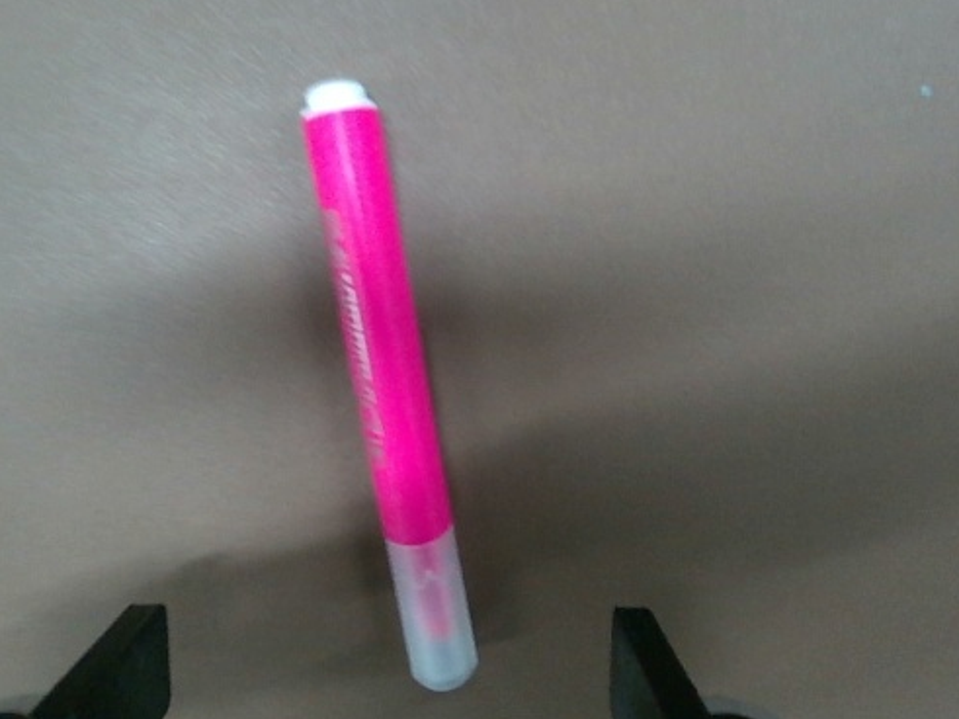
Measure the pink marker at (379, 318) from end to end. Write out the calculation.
Real size ≈ 12.8 cm
Opposite edges: (334, 81), (451, 687)
Size in pixels = √((451 − 334)² + (687 − 81)²) = 617 px
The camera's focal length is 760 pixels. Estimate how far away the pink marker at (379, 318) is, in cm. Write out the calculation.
Distance = focal length × real size ÷ size in pixels = 760 × 12.8 ÷ 617 = 15.8 cm
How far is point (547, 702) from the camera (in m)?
0.180
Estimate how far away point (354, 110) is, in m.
0.141
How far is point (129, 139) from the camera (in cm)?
14.8
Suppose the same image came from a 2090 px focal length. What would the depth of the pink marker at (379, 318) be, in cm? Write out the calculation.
Distance = focal length × real size ÷ size in pixels = 2090 × 12.8 ÷ 617 = 43.4 cm
